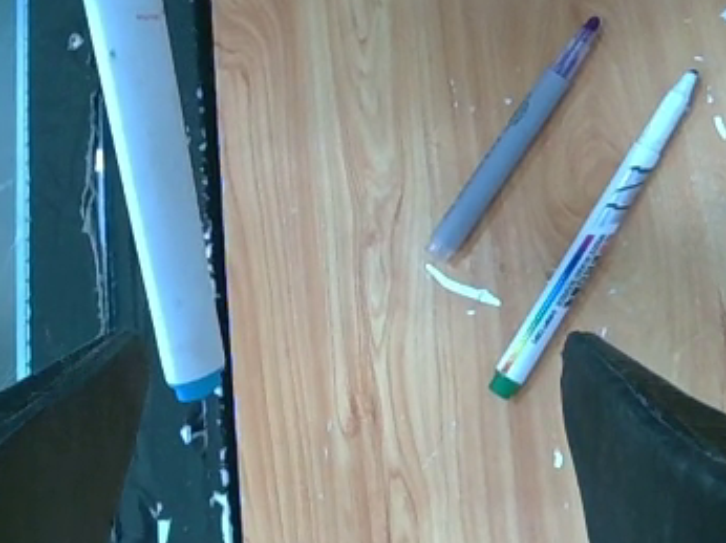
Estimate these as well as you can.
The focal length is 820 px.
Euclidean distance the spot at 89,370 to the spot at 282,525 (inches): 8.8
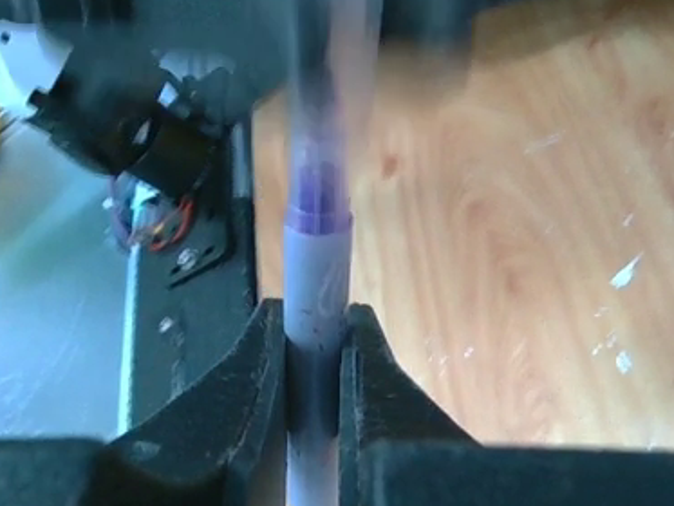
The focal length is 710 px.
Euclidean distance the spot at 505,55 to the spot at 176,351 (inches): 12.1
